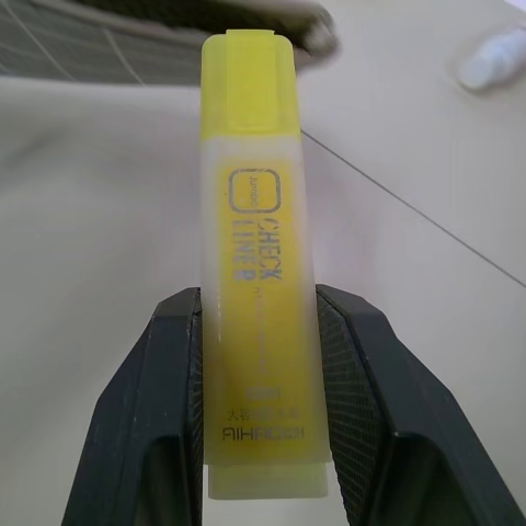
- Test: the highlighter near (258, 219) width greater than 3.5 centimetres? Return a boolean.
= False
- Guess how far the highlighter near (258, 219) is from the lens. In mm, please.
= 93
